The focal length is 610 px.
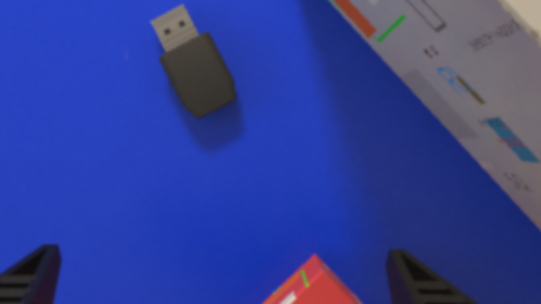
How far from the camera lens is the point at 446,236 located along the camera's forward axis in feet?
0.658

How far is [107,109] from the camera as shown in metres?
0.200

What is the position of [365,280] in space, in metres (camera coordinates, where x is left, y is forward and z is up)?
(-0.031, 0.200, -0.042)

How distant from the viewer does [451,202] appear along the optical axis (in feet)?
0.658

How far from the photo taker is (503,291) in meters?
0.201

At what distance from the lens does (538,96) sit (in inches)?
4.91

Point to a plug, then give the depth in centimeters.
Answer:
(192, 63), 18.9 centimeters

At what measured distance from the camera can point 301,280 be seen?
0.183 meters

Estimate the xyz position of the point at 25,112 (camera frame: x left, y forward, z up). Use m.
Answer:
(0.083, 0.200, 0.013)

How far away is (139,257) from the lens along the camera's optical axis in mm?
200

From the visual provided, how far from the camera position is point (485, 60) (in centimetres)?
13.3
